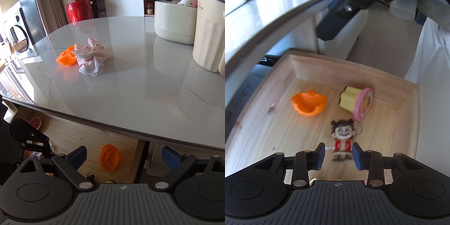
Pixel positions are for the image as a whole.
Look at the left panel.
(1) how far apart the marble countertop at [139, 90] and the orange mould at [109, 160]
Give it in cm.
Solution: 18.8
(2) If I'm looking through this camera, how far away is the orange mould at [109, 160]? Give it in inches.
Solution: 11.5
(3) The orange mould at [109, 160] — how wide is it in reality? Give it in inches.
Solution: 2.0
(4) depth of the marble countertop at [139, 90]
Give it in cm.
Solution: 18.3
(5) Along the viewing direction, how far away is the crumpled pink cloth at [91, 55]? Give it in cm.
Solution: 19.0
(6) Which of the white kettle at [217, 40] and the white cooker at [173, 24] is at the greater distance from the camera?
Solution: white cooker
